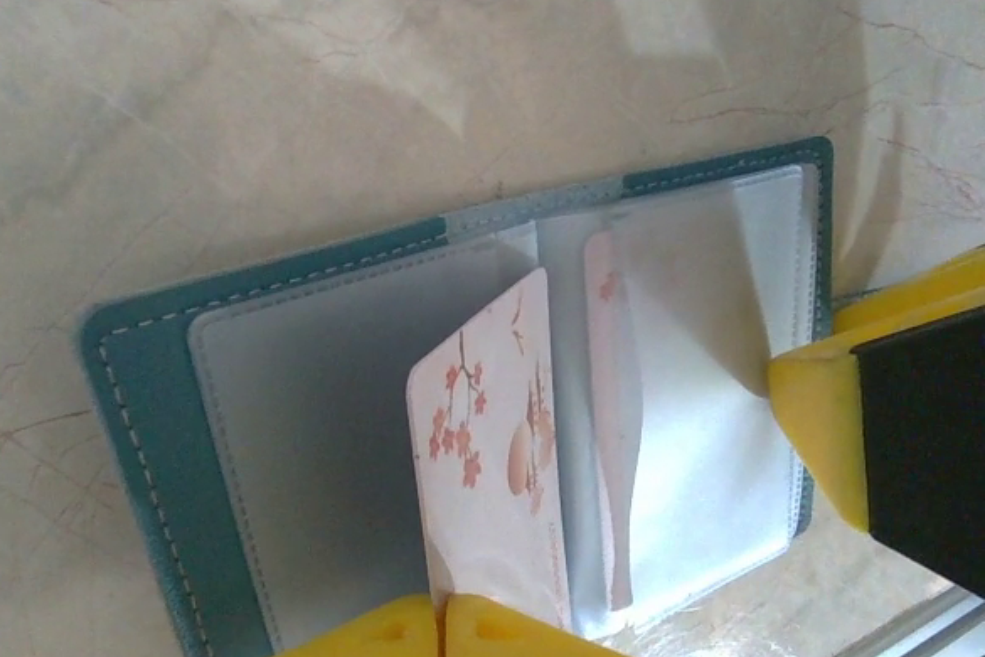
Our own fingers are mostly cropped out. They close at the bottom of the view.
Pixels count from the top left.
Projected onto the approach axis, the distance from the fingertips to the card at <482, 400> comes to 0.030 m.
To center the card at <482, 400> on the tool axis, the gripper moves 0.007 m to the right and 0.021 m up.
